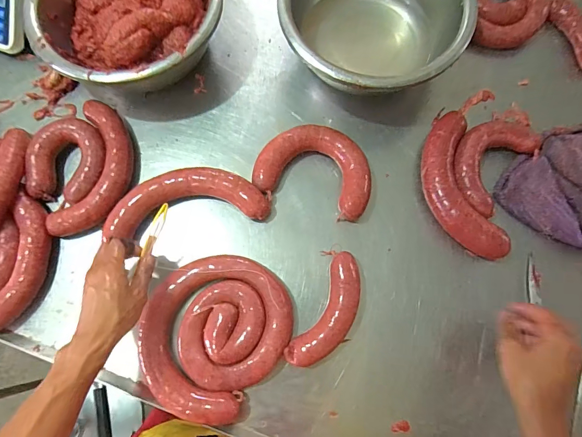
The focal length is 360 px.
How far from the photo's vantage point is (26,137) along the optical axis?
0.556 m

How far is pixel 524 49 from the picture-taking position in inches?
24.03

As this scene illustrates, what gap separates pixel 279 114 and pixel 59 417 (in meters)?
0.495

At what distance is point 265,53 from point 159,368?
0.532 metres

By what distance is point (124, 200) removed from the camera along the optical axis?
0.532 meters

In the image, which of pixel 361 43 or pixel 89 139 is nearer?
pixel 89 139

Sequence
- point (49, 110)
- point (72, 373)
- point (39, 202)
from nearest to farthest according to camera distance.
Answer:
point (72, 373) → point (39, 202) → point (49, 110)

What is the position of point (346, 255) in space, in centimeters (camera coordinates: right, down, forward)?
(8.1, 5.4, 52.4)

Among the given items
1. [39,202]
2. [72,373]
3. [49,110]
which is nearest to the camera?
[72,373]

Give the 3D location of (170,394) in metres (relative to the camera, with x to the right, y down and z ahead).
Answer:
(-0.157, 0.230, 0.470)

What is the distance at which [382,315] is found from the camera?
524mm

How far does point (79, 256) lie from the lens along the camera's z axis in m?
0.556

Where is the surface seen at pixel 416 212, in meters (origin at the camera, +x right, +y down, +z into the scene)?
(0.198, -0.010, 0.567)

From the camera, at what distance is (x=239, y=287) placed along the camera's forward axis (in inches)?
19.94

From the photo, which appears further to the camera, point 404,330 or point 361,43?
point 361,43

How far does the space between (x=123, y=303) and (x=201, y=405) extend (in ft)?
0.553

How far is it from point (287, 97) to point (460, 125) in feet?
0.929

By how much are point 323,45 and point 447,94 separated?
0.231 m

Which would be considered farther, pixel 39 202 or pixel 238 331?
pixel 39 202

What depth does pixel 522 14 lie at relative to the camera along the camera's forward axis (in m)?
0.601

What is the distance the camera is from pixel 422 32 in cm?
58.5

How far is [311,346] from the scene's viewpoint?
492mm

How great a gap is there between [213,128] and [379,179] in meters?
0.285
